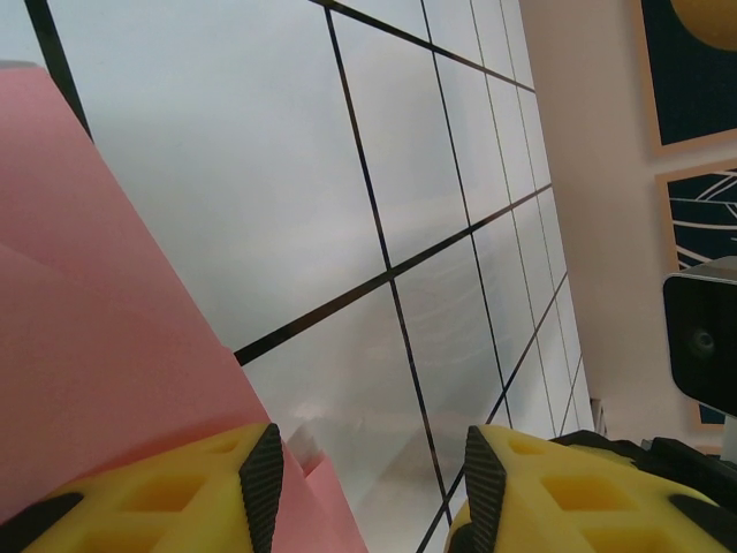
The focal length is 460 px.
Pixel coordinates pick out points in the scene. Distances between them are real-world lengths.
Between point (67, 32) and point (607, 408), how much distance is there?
0.698 m

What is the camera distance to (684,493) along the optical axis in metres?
0.064

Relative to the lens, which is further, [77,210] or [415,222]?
[415,222]

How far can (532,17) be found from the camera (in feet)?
1.695

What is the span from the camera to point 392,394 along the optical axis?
0.544 ft

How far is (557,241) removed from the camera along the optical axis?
0.485 meters

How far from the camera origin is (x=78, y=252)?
0.077m

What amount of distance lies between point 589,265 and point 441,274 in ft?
1.417

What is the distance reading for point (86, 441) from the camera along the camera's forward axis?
7.2 cm

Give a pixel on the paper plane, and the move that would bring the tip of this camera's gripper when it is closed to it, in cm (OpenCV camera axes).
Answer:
[104, 300], offset (-4.7, -3.1, -1.5)

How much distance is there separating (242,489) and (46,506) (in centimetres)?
2.6

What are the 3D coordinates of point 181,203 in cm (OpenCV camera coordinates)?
(-4.1, -1.7, 10.1)

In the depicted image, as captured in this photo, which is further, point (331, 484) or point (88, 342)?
point (331, 484)

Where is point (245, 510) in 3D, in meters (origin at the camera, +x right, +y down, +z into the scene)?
(-0.020, 0.038, 0.075)

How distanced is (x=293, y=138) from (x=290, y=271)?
0.133 feet

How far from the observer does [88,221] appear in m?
0.079

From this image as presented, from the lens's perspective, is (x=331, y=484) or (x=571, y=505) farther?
(x=331, y=484)

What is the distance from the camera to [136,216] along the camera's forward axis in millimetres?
87
